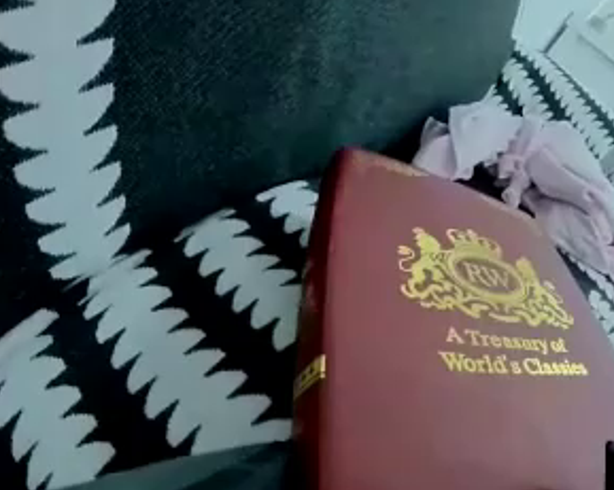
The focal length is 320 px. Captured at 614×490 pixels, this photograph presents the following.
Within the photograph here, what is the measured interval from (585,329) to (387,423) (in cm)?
9.8

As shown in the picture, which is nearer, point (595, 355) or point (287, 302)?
point (595, 355)

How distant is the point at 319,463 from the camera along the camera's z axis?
7.7cm

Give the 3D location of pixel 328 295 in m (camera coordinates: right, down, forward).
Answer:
(0.007, 0.018, 0.115)

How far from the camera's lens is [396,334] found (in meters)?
0.103

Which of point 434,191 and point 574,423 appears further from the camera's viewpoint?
point 434,191

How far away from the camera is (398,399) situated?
89 millimetres

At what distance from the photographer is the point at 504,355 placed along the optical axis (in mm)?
95

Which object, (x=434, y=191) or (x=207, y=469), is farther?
(x=434, y=191)

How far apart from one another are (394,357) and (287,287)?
0.244 ft

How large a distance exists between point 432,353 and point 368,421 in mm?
32

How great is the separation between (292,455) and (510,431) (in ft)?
0.231

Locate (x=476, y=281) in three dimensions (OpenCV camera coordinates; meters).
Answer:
(0.067, 0.014, 0.116)

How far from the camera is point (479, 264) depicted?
0.122 metres

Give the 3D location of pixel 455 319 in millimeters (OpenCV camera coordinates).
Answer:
(52, 27, 106)

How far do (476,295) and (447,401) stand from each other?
0.152ft

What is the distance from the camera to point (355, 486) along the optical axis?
0.070 meters

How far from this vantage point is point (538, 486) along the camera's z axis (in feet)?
0.205

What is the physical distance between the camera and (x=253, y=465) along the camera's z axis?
0.246 feet

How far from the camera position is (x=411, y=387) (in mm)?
91

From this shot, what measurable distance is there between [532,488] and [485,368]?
0.044 metres
